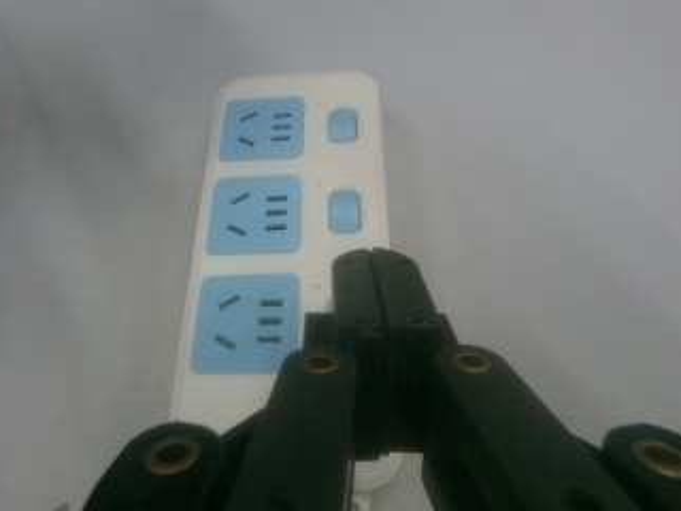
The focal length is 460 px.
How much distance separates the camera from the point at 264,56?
0.823ft

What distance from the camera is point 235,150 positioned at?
184 millimetres

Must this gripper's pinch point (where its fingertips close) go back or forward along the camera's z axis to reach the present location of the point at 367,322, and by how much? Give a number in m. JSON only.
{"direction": "back", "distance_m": 0.031}

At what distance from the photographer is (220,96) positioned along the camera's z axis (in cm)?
20.0

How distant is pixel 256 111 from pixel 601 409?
0.567 ft

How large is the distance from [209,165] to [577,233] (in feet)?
0.501

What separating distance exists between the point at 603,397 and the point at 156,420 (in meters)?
0.159

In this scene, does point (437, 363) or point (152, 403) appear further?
point (152, 403)

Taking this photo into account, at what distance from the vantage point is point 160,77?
0.809 feet

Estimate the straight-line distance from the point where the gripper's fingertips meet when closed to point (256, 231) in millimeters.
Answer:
67

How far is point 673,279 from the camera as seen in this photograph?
0.182 m

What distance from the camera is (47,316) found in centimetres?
18.5

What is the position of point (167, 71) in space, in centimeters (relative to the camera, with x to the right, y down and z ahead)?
(-9.5, -10.0, 24.9)

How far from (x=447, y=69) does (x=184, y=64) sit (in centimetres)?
14.2

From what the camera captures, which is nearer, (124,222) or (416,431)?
(416,431)

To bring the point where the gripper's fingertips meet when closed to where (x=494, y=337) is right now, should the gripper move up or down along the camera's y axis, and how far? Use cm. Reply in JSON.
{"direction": "down", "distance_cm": 2.2}

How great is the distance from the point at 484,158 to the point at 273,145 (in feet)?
0.317

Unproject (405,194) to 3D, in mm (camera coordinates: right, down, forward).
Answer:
(29, -27, 205)

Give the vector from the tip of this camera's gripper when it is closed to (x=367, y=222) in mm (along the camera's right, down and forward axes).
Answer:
(4, -20, 54)

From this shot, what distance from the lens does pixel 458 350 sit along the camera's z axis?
76 mm

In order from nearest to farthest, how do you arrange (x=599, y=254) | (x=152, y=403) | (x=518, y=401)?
(x=518, y=401) → (x=152, y=403) → (x=599, y=254)

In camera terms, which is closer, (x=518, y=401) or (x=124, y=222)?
(x=518, y=401)

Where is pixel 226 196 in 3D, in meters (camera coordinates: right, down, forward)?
(-0.043, -0.022, 0.174)

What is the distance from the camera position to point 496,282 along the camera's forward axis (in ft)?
0.606

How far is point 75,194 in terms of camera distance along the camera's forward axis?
21.3 centimetres

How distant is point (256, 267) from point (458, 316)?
7.9 centimetres

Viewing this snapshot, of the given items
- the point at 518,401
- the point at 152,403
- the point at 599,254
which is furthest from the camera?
the point at 599,254
